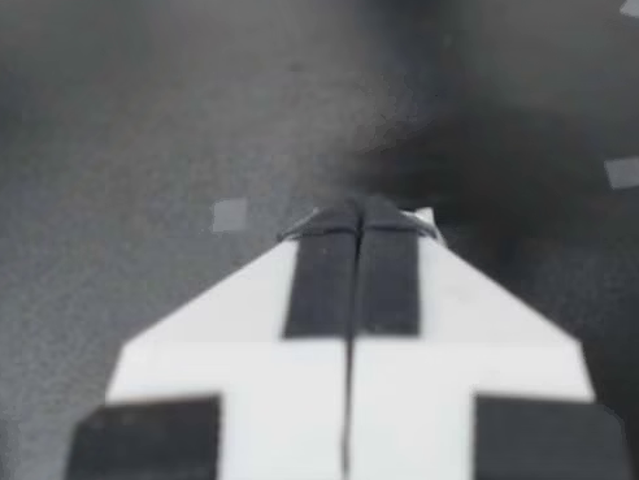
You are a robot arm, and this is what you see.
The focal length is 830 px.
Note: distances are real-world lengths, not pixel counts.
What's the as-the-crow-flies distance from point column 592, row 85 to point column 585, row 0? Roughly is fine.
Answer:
8 centimeters
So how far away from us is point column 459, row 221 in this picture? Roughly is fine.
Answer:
44 centimeters
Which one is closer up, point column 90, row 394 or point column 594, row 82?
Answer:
point column 90, row 394
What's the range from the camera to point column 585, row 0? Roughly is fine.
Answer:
52 centimeters
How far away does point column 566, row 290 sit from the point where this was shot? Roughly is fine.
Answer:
40 centimeters
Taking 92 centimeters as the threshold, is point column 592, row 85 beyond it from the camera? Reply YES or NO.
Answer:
NO
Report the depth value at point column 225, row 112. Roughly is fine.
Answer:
52 centimeters
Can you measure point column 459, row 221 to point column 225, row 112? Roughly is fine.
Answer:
17 centimeters
